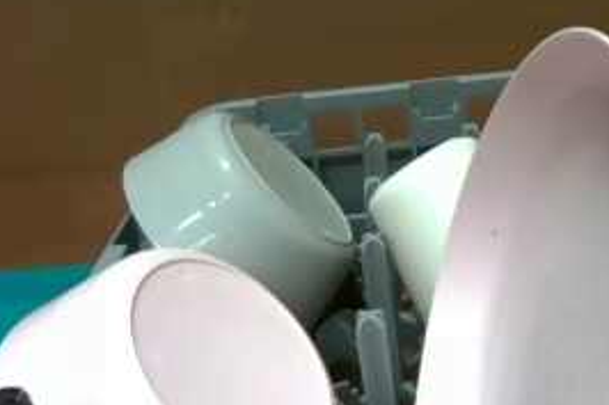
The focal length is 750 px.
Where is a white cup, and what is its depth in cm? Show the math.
Location: (227, 197)
Opposite edges: (143, 151), (349, 262)
Size in pixels = √((349 − 143)² + (262 − 151)²) = 234 px
Physical size ≈ 10.3 cm
Distance from the camera = focal length × physical size ÷ size in pixels = 750 × 10.3 ÷ 234 = 33.0 cm
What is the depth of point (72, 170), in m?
0.65
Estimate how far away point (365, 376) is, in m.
0.27
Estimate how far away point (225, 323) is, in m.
0.25
